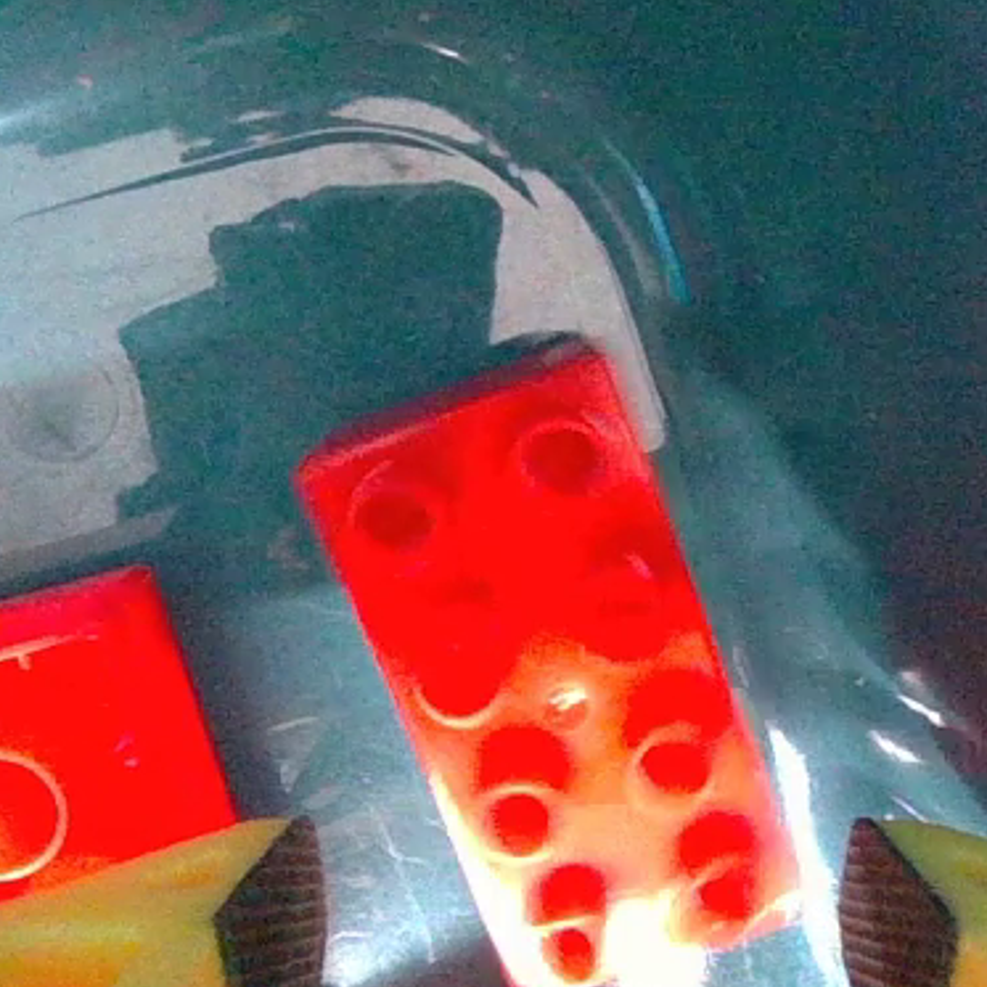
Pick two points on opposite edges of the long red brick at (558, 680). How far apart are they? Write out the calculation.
Actual span ≈ 3.2 cm
Edges: (412, 739), (707, 621)
Apparent span = √((707 - 412)² + (739 - 621)²) = 318 px
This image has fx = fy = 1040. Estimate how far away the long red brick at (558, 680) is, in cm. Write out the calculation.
Depth = focal length × actual span / apparent span = 1040 × 3.2 / 318 = 10.5 cm
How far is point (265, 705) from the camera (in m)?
0.120
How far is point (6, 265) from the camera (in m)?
0.106
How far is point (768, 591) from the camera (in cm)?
12.5
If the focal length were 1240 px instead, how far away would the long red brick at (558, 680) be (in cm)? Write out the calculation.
Depth = focal length × actual span / apparent span = 1240 × 3.2 / 318 = 12.5 cm
